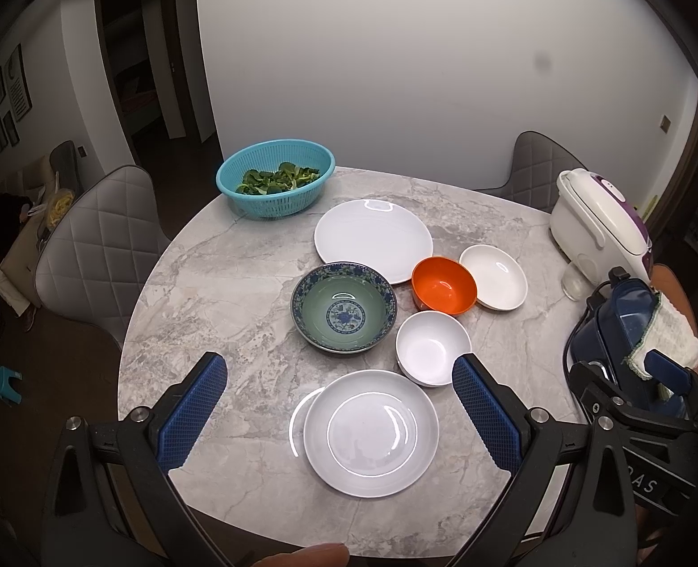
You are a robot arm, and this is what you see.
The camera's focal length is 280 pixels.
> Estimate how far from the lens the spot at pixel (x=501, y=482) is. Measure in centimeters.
26.9 cm
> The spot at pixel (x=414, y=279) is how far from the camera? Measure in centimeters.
42.0 cm
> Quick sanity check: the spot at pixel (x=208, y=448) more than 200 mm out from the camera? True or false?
True
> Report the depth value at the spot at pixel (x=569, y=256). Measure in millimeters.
503 mm
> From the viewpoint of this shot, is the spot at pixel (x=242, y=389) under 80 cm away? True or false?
True
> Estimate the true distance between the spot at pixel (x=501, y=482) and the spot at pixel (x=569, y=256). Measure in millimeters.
519 mm
